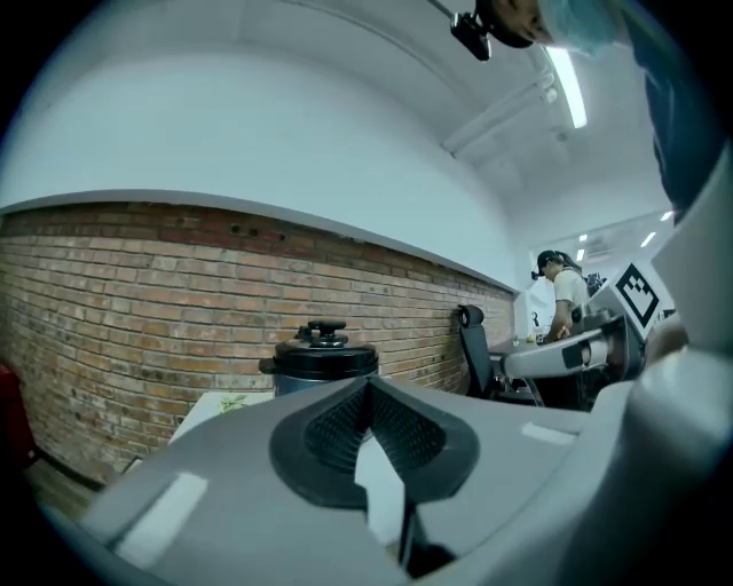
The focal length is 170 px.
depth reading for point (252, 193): 494 millimeters
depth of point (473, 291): 1423 millimeters
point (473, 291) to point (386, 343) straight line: 1077 millimeters
